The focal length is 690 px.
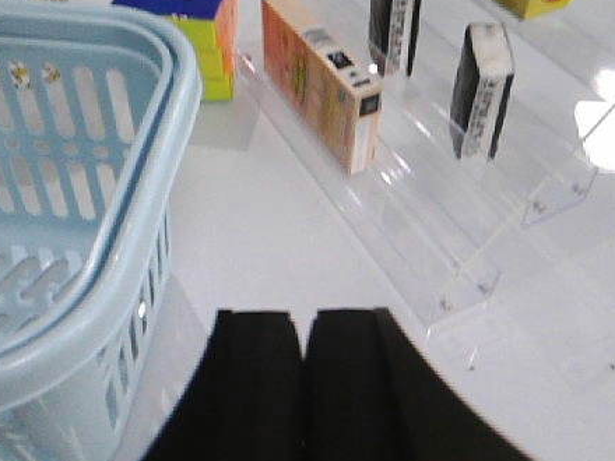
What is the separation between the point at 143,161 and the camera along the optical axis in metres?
0.30

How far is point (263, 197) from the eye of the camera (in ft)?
1.74

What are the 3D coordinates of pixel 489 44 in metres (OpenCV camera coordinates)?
(0.110, -0.113, 0.412)

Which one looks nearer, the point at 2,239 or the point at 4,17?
the point at 4,17

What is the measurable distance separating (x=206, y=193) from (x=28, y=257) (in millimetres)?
135

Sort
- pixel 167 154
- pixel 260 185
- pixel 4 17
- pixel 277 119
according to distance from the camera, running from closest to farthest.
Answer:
pixel 167 154 → pixel 4 17 → pixel 260 185 → pixel 277 119

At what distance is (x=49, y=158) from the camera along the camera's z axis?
0.43 meters

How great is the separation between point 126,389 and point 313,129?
0.874 ft

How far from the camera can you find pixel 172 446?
0.08 metres

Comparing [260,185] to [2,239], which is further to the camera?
[260,185]

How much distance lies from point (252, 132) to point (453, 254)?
199 mm

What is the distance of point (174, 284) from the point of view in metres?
0.47

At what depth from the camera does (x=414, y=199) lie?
53.5cm

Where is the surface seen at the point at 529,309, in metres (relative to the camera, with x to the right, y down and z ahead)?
(0.148, 0.052, 0.473)

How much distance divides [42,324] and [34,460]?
0.453 feet

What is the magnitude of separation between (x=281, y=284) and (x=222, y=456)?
0.40 metres

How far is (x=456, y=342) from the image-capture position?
17.93 inches

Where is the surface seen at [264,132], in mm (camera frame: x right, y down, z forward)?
(-36, -84, 580)

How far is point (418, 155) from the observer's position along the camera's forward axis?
56.5 cm

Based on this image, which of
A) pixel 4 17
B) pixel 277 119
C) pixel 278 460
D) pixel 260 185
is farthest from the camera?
pixel 277 119

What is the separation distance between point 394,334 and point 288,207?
0.42m

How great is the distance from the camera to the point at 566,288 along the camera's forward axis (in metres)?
0.48

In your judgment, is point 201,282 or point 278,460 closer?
point 278,460
